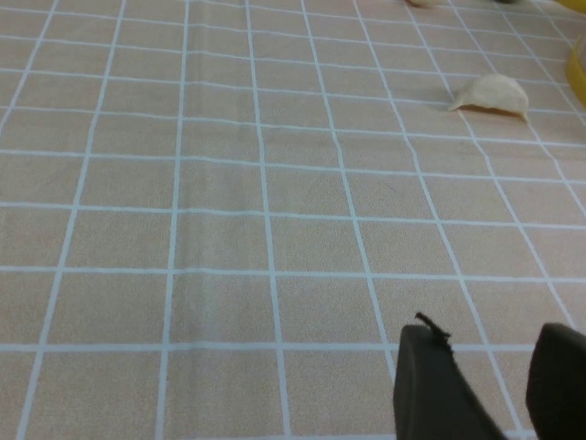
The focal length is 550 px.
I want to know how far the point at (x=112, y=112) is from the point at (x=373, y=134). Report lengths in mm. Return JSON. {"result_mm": 161}
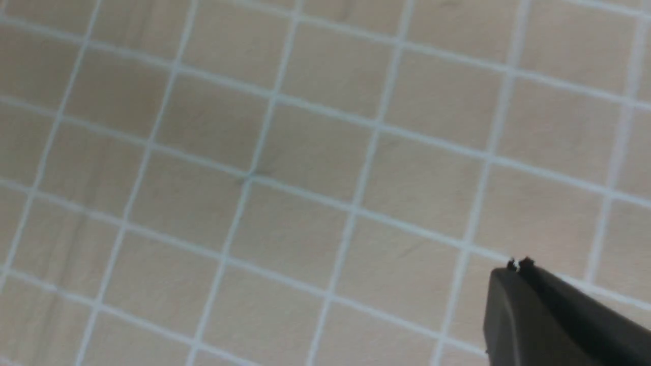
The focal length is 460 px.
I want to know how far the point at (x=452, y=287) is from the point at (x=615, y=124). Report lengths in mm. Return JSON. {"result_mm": 97}
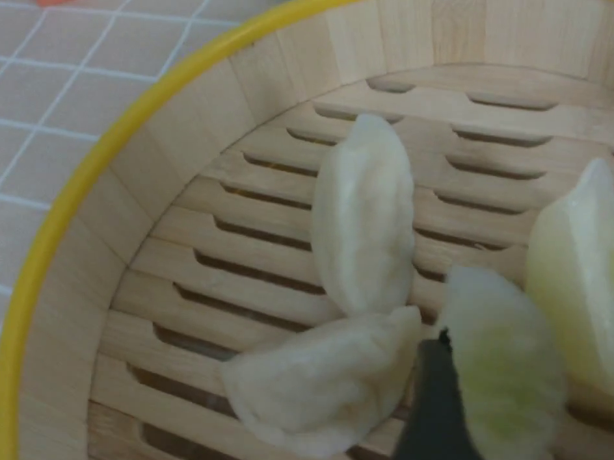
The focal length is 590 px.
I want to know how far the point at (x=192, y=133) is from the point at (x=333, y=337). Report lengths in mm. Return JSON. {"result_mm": 110}
